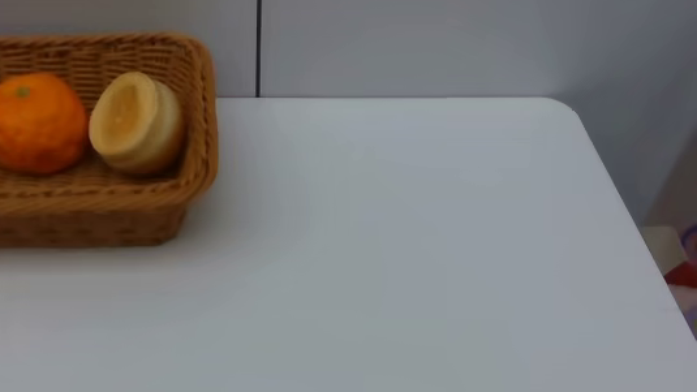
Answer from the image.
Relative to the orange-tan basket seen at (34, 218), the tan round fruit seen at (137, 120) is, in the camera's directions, 6 cm right, 7 cm up and 4 cm forward.
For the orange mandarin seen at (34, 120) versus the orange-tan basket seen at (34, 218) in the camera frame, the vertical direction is up.
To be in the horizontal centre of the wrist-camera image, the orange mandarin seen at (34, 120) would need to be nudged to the right.
